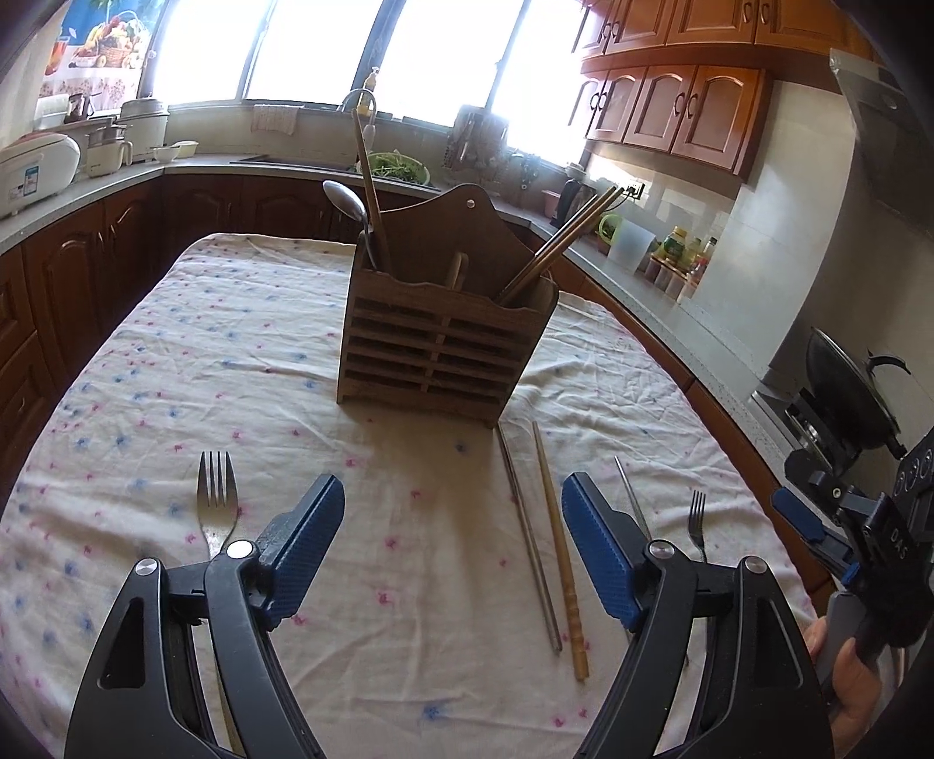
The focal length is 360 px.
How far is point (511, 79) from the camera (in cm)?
140.0
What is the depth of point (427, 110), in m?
1.44
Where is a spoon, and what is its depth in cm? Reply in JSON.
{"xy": [338, 193], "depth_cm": 18.7}
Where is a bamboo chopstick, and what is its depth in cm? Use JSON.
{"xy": [575, 631], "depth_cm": 17.8}
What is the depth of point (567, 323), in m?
0.58
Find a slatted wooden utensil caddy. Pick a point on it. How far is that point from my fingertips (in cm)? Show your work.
Where the fingertips would meet: at (448, 477), depth ≈ 13.1 cm
Slatted wooden utensil caddy: at (426, 346), depth ≈ 26.2 cm
Ahead = object depth − fingertip depth = 26.2 − 13.1 = 13.1 cm
Right of the fingertips ≈ -1.6 cm
Down from the fingertips ≈ -6.1 cm
Distance = √(ahead² + right² + down²) = √(13.1² + (-1.6)² + (-6.1)²) = 14.5 cm
